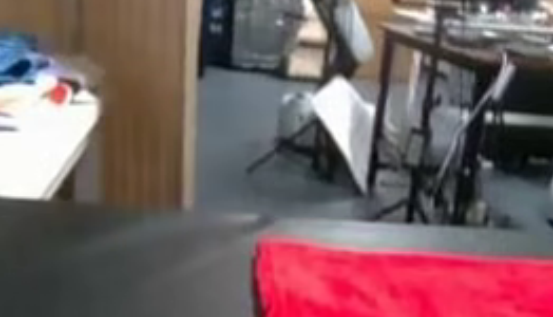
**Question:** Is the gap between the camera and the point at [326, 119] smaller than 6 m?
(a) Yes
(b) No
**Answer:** (a)

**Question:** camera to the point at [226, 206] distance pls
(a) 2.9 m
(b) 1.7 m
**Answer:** (a)

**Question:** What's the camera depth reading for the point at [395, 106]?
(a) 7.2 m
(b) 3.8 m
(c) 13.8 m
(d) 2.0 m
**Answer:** (b)

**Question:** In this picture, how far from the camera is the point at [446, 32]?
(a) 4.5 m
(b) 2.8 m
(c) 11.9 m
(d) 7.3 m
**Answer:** (b)

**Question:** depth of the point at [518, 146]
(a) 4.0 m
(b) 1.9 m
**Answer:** (a)

